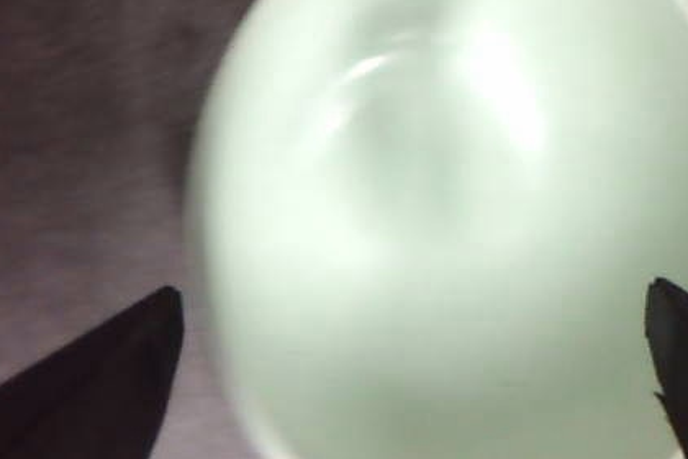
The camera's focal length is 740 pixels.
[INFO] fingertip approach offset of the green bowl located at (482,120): 9.3cm.
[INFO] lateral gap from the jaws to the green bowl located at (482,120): Right by 1.7cm.
